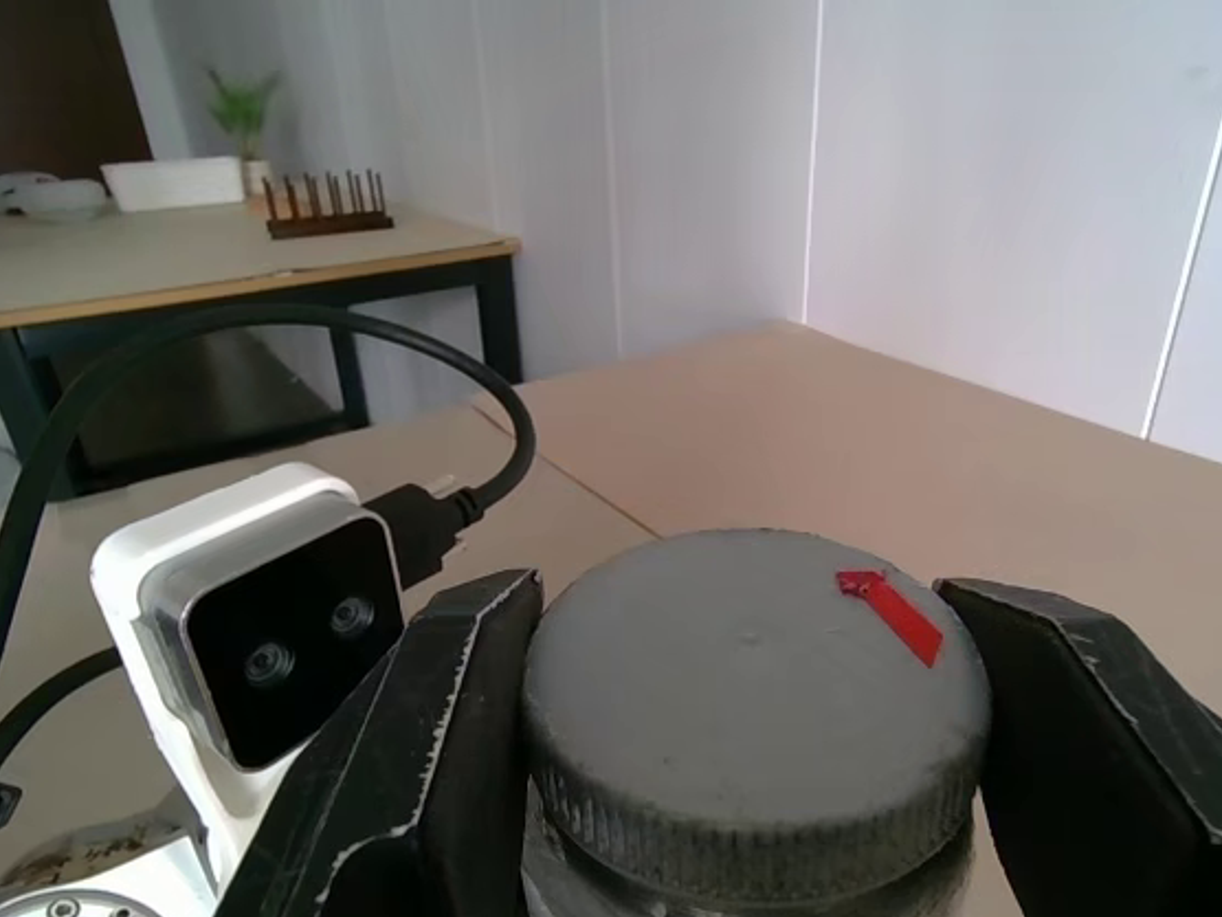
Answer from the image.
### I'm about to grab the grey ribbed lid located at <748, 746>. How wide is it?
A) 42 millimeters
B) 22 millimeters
A

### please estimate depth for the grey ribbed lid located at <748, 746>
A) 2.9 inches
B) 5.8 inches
A

